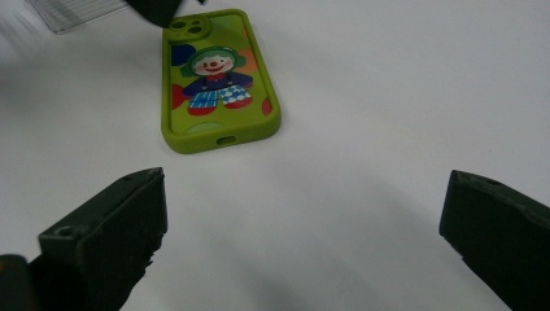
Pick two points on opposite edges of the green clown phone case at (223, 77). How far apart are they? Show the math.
Real span ≈ 7.3 cm
Edges: (164, 89), (266, 69)
Apparent span = √((266 - 164)² + (89 - 69)²) = 104 px
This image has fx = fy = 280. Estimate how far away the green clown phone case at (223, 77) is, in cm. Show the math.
Depth = focal length × real span / apparent span = 280 × 7.3 / 104 = 19.7 cm
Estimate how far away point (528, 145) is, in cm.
16.8
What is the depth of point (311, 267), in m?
0.133
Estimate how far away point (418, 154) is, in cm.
16.8
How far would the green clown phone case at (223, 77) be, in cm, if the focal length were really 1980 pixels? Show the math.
Depth = focal length × real span / apparent span = 1980 × 7.3 / 104 = 139.0 cm
